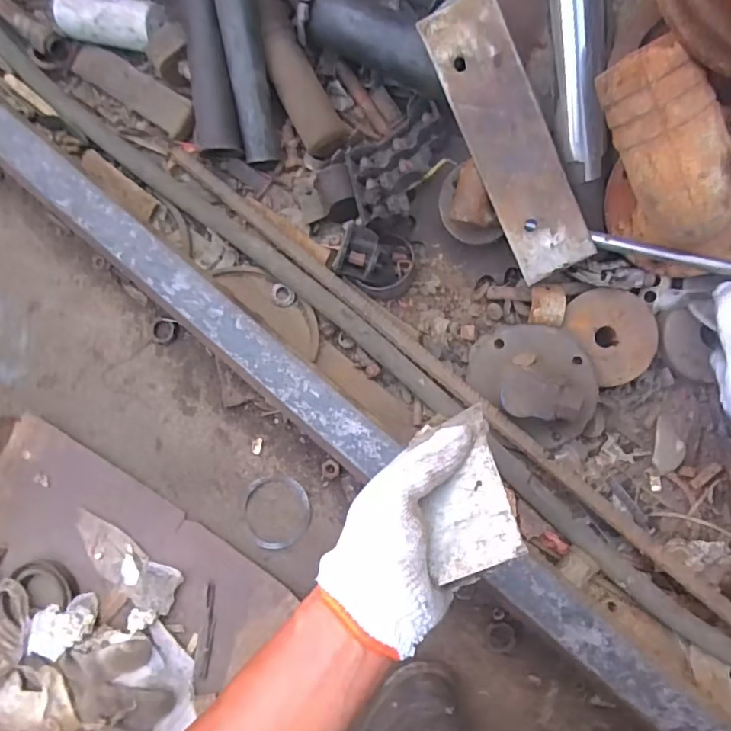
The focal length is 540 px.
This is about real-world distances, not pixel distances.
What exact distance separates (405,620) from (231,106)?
0.465 m

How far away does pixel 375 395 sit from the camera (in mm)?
503

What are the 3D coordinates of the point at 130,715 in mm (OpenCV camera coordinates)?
(-216, 324, 494)

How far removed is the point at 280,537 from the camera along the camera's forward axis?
0.516m

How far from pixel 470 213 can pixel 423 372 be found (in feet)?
0.456

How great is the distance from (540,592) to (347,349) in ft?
0.880

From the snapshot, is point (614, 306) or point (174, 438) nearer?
point (614, 306)

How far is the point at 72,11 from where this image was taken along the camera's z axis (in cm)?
55.6

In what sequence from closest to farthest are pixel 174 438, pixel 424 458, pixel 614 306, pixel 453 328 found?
1. pixel 424 458
2. pixel 614 306
3. pixel 453 328
4. pixel 174 438

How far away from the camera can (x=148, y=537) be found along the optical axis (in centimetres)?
53.5

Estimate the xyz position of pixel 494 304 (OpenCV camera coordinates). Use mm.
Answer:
(119, -55, 492)

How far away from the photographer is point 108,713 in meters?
0.487

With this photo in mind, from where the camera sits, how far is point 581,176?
431 millimetres

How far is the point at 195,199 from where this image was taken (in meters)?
0.543

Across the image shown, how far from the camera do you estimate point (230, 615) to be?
51.1 cm

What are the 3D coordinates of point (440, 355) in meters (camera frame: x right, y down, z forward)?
(0.070, -0.008, 0.490)

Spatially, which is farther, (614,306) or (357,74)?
(357,74)

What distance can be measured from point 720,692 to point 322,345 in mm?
439

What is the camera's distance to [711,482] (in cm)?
44.3

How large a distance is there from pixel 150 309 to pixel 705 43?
1.652 feet

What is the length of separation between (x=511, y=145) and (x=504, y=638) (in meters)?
0.420

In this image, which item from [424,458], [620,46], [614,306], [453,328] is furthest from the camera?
[453,328]
